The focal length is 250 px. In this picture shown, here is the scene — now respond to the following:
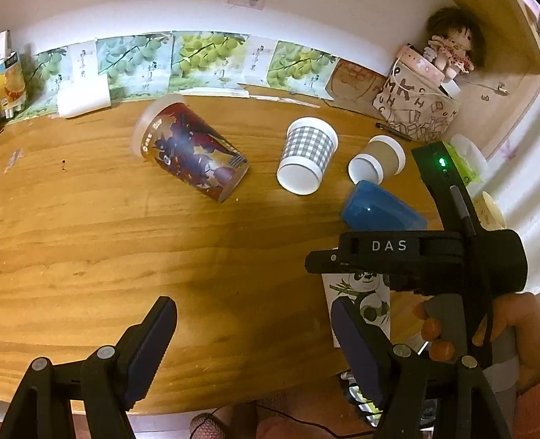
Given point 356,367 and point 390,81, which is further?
point 390,81

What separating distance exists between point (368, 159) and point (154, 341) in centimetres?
33.2

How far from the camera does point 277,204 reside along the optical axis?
29.6 centimetres

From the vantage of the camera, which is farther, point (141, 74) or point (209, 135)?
point (141, 74)

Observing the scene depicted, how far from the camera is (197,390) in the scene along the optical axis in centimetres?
16.0

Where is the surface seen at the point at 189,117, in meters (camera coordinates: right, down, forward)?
(-0.080, -0.104, 0.233)

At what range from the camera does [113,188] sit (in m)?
0.244

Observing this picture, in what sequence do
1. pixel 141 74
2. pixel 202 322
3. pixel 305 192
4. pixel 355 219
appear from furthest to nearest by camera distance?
1. pixel 141 74
2. pixel 305 192
3. pixel 355 219
4. pixel 202 322

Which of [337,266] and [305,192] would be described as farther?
[305,192]

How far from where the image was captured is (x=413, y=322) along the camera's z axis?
25.3 centimetres

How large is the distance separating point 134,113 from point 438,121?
694mm

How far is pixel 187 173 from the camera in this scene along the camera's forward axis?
9.27 inches

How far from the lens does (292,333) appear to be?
212 millimetres

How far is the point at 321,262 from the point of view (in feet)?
0.629

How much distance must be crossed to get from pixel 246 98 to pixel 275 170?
0.654ft

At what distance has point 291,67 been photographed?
49.2 centimetres

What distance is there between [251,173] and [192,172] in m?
0.097

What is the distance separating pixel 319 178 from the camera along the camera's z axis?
0.928ft

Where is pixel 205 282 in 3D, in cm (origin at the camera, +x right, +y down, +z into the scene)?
(-5.8, 5.6, 21.7)

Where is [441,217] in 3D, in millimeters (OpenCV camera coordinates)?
(114, -3, 140)

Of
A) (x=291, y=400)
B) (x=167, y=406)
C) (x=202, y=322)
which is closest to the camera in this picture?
(x=167, y=406)

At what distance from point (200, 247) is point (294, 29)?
0.471 metres

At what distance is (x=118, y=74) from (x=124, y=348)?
0.523 metres
